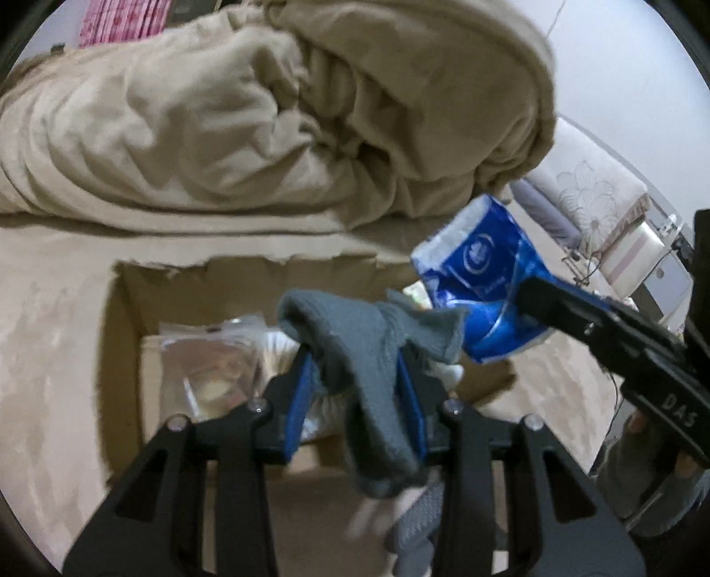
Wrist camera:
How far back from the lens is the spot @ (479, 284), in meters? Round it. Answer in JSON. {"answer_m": 0.14}
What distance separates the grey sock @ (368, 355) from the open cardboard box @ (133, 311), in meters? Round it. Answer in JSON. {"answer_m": 0.15}
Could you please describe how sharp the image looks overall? Somewhat soft and blurry
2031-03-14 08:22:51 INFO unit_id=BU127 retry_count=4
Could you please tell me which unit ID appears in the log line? The unit ID in the log line is BU127.
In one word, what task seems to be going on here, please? Sorting
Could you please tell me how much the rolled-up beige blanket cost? I'm sorry, but I can't tell the blanket's price from the photo.
